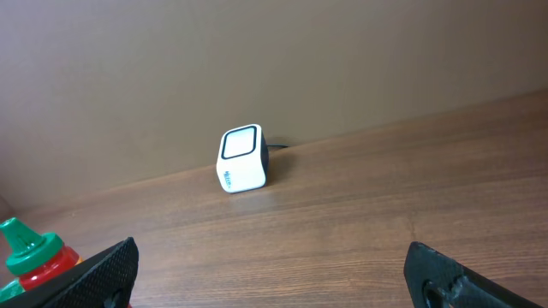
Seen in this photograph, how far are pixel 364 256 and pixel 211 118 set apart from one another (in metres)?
0.45

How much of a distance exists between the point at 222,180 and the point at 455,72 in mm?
485

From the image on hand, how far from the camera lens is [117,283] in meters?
0.08

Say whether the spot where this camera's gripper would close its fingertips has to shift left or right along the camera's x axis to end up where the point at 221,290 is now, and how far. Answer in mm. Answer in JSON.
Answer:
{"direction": "left", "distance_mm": 60}

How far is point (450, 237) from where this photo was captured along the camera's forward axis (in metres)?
0.30

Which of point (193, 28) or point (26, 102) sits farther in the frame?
point (26, 102)

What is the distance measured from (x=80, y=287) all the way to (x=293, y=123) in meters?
0.56

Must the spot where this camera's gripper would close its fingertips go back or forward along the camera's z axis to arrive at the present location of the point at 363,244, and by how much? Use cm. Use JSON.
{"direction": "forward", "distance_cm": 23.1}

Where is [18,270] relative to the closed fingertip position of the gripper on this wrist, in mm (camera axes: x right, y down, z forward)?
(-213, 64, 137)

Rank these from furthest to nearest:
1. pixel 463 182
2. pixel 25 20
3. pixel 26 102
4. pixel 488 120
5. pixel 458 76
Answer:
pixel 26 102 → pixel 25 20 → pixel 458 76 → pixel 488 120 → pixel 463 182

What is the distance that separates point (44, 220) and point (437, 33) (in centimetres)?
99.7

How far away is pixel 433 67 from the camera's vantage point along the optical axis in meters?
0.52

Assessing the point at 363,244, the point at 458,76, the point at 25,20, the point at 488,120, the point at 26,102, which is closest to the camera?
the point at 363,244

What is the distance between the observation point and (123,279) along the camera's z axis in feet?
0.28

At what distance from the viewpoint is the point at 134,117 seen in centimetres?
66.4

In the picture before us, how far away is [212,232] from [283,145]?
275 millimetres

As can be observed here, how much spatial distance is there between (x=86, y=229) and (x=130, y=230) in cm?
14.4

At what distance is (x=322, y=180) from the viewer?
47.6cm

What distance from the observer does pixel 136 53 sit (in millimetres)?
589

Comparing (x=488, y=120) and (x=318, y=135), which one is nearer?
(x=488, y=120)

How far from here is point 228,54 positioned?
56.4 cm

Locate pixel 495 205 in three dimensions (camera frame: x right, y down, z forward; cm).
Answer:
(25.7, 6.1, 31.6)

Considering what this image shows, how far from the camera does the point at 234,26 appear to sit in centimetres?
53.7

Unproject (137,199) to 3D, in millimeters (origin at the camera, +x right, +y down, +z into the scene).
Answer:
(-313, 109, 647)

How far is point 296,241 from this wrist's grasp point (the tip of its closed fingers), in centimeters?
28.4

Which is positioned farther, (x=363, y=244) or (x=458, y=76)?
(x=458, y=76)

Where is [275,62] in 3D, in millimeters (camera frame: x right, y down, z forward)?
(8, -183, 559)
